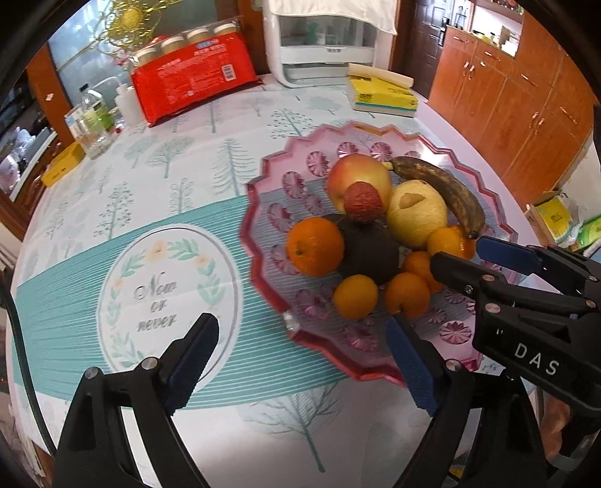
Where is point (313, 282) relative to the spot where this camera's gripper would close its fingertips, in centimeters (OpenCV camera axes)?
(1.2, -1.2, 5.3)

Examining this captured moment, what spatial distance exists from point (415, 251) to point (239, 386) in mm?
207

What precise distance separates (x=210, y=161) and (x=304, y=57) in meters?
0.315

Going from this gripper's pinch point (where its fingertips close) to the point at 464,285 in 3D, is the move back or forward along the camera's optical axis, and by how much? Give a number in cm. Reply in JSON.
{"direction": "back", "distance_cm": 3.3}

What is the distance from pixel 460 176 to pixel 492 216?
63 millimetres

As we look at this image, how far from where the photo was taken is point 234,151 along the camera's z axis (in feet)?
1.053

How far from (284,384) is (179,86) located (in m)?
0.569

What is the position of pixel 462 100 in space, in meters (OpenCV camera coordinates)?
(1.309, -1.234, 1.175)

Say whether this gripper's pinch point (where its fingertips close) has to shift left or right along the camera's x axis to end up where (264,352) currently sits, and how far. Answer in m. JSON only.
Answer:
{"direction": "left", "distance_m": 0.030}

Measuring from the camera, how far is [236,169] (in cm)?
30.0

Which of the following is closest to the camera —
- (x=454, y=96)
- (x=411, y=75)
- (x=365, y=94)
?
(x=365, y=94)

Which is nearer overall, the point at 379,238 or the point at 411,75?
the point at 379,238

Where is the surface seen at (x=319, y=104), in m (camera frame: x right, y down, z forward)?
(0.041, -0.302, 0.393)

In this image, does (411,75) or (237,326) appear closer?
(237,326)

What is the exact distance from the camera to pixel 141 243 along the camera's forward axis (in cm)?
24.6

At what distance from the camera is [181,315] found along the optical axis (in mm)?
204

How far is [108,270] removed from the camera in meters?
0.228

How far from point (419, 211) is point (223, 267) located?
0.652 ft

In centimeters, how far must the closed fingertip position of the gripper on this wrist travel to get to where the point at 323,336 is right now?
2.1

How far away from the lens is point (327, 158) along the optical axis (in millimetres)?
241

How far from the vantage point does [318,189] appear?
23.8cm

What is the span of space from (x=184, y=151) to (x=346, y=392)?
0.408m

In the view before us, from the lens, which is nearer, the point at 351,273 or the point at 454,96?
the point at 351,273

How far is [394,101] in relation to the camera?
349 millimetres

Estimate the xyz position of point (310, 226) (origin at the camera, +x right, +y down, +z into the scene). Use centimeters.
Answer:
(0.8, -2.0, 16.3)

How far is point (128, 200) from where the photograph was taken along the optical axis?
28.5cm

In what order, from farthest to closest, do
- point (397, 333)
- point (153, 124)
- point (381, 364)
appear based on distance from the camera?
point (153, 124) → point (381, 364) → point (397, 333)
